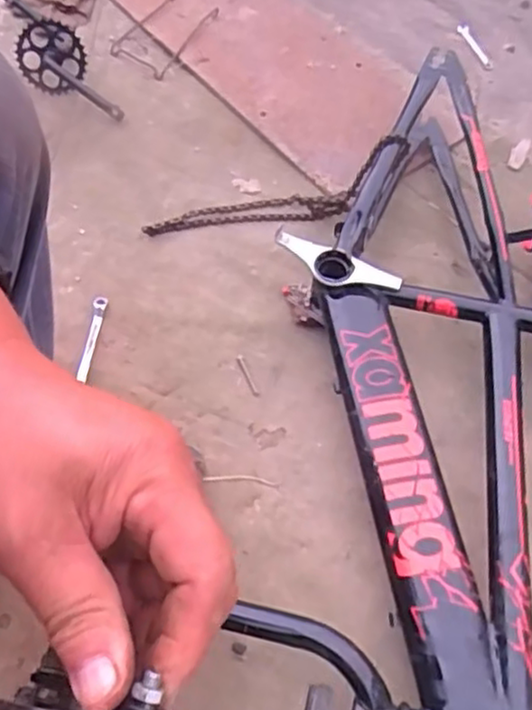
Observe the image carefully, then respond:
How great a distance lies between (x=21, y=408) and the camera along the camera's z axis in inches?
9.11

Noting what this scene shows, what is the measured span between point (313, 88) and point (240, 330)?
1.513 ft

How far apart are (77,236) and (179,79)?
0.339 m

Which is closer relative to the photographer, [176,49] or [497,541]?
[497,541]

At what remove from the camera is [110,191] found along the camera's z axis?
3.255 ft

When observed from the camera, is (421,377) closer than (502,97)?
Yes

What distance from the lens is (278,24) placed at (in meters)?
1.122

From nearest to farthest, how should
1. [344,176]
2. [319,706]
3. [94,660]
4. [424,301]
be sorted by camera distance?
[94,660] → [319,706] → [424,301] → [344,176]

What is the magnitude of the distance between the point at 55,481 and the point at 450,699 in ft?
1.728

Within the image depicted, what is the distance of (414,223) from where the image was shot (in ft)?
3.187

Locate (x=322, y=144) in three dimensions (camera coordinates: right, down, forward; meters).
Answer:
(0.083, -0.312, 1.017)

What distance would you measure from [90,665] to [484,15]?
122.1cm

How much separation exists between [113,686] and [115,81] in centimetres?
105.4

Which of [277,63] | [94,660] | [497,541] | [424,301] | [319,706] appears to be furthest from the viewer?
[277,63]

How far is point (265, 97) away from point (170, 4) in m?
0.286

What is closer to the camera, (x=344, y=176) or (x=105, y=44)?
(x=344, y=176)

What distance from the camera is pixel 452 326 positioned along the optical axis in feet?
2.859

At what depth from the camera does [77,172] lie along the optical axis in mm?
1023

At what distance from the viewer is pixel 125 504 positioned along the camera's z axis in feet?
0.748

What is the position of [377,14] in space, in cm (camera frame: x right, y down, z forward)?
(18.3, -56.6, 113.4)

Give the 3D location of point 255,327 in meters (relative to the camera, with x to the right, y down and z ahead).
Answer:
(-0.015, -0.036, 0.863)

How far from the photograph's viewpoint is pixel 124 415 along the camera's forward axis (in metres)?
0.240

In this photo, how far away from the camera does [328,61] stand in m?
1.111
